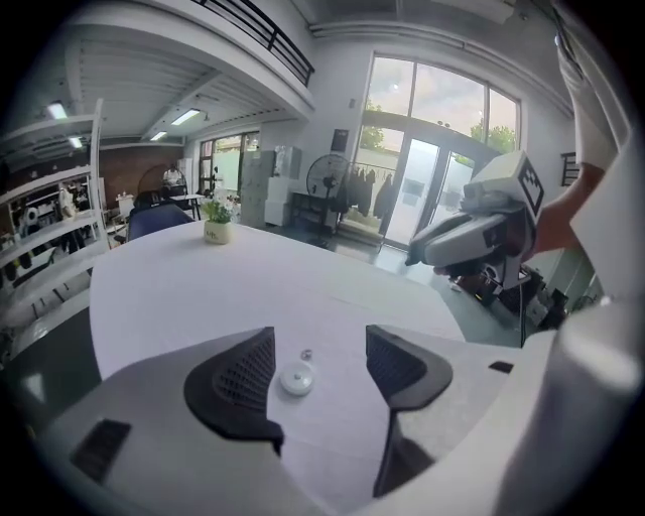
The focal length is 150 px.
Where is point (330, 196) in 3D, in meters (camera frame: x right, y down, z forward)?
(0.155, -1.279, 3.168)

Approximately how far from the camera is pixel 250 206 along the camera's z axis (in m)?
3.548

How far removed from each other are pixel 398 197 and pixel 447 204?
1142 millimetres

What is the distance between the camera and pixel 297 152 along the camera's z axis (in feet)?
10.069

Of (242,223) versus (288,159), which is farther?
(242,223)

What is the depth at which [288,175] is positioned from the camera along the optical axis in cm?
311.4

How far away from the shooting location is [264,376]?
0.063 metres

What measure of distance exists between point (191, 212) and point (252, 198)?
2.387m

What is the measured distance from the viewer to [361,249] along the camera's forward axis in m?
2.989

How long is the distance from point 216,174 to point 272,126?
3.020 m

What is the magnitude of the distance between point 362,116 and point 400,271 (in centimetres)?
342.0

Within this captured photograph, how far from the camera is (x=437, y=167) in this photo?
2.528m

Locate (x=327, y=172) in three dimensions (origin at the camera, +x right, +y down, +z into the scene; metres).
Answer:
(0.088, -1.789, 3.062)

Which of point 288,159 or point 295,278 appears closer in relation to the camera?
point 295,278

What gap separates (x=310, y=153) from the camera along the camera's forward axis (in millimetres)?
3105

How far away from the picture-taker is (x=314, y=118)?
9.080 feet

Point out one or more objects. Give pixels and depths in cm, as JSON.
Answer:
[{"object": "small potted plant", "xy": [216, 233], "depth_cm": 48.3}]

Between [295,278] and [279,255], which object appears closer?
[295,278]
